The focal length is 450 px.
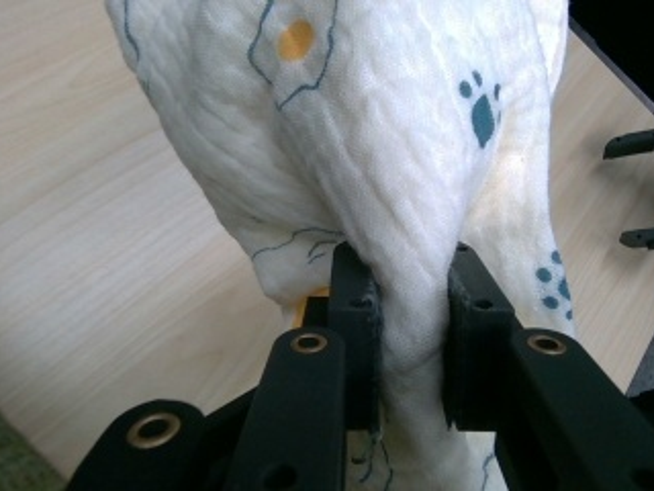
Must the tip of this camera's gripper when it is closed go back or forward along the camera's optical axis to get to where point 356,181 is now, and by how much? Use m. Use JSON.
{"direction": "back", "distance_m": 0.029}

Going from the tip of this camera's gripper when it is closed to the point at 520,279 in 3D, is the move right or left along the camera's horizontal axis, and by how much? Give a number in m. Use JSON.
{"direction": "right", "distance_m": 0.030}

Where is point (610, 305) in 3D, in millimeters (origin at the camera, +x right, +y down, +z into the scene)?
(231, 49, 344)

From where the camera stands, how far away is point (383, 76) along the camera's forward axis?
0.077 m

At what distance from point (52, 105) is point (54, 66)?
0.091 feet

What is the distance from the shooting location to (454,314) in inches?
3.27

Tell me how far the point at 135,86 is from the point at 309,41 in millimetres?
255

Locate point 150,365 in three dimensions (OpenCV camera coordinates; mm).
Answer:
(-96, 66, 251)

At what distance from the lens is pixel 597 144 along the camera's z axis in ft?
1.300

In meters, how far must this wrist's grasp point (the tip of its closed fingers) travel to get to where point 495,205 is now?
0.030

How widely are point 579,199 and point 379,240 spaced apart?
0.357 m

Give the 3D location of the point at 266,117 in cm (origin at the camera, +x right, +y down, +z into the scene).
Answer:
(-1.2, -2.6, 9.0)

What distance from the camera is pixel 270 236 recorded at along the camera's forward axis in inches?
4.57

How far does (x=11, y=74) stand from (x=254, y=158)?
265mm

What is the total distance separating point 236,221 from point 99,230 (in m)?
0.180

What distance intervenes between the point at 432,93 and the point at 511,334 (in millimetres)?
46

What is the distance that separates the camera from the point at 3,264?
0.812 feet

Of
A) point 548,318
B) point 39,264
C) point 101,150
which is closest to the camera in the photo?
point 548,318

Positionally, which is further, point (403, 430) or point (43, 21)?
point (43, 21)

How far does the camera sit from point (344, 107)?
80 millimetres

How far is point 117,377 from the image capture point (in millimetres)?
245

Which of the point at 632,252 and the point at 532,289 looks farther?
the point at 632,252

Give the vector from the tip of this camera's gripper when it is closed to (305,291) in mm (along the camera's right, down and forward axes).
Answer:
(-24, 4, 4)

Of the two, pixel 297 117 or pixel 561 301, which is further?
pixel 561 301

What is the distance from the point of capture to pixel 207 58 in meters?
0.088

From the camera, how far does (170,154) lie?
288 mm

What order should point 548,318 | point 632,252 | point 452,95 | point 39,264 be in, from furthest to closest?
point 632,252, point 39,264, point 548,318, point 452,95
